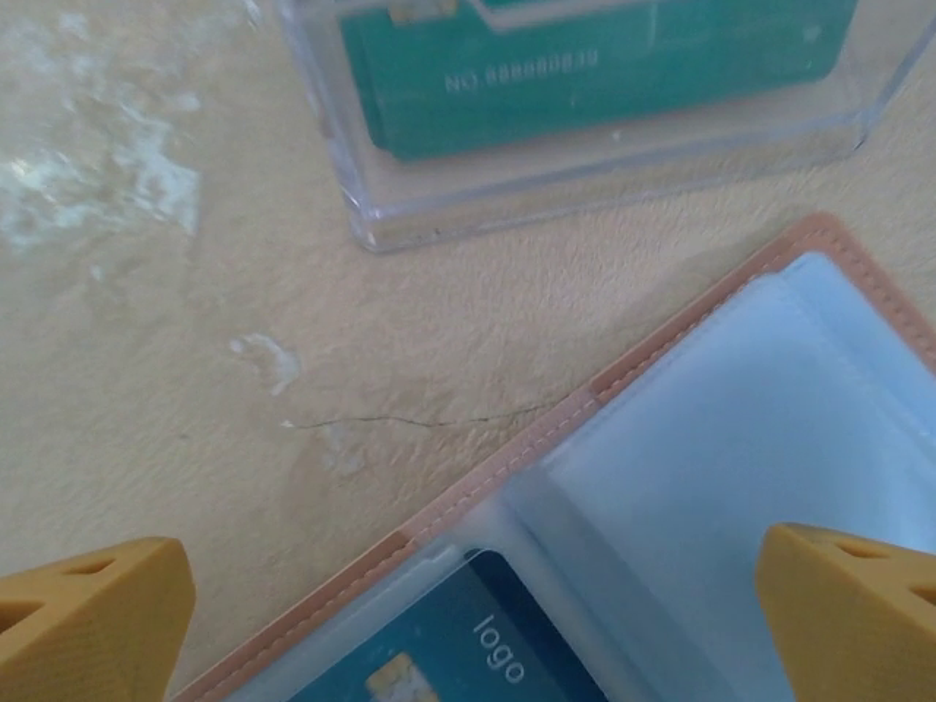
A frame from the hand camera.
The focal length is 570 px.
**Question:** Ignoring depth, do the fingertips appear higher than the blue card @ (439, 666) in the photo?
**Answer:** Yes

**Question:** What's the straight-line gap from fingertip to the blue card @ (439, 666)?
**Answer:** About 2.1 centimetres

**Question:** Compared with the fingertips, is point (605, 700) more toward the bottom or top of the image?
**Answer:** Bottom

